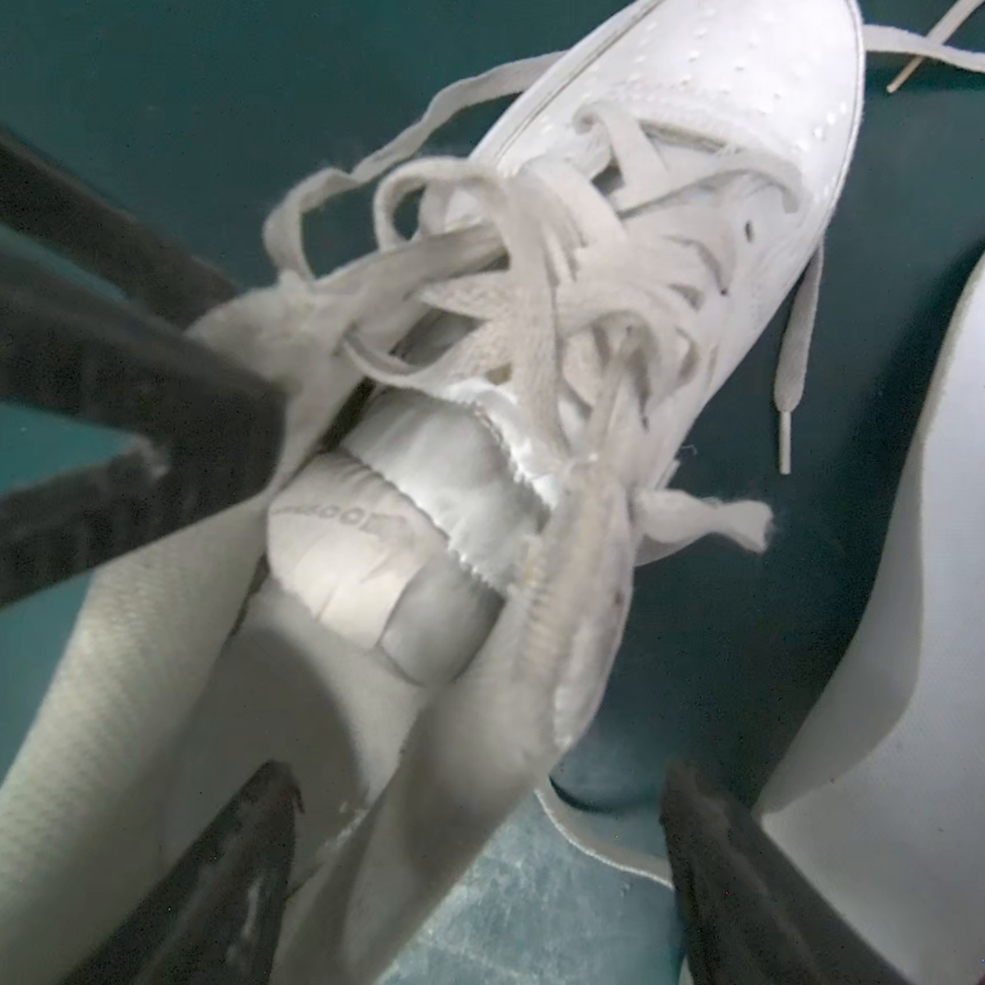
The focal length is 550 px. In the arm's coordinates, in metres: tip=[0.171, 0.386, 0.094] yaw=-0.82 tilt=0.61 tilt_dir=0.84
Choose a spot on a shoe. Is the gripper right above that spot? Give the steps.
Shoe: pixel (932, 798)
Where the gripper would land: (495, 803)
Gap right in the image ≈ 0.117 m
Gap up in the image ≈ -0.019 m
Image right, in the arm's axes = (cos(yaw), sin(yaw)) = (cos(-0.82), sin(-0.82)) = (0.682, -0.731)
Image up, in the arm's axes = (-sin(yaw), cos(yaw)) = (0.731, 0.682)
Move = gap right · image right + gap up · image up = 0.117 · (0.682, -0.731) + (-0.019) · (0.731, 0.682) = (0.066, -0.098) m
Goal = tip + move = (0.171, 0.386) + (0.066, -0.098) = (0.237, 0.288) m
Length of the move = √(0.066² + (-0.098)²) = 0.118 m
Lined up (within 0.02 m)? 0.118 ≥ 0.02, so no
